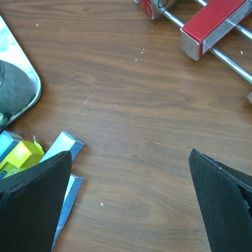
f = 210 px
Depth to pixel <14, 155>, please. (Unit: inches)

14.6 in.

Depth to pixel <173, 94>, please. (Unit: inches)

14.4 in.

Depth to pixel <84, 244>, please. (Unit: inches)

13.3 in.

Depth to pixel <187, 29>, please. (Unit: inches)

12.1 in.

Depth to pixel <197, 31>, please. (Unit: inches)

11.9 in.

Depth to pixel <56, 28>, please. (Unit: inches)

18.5 in.

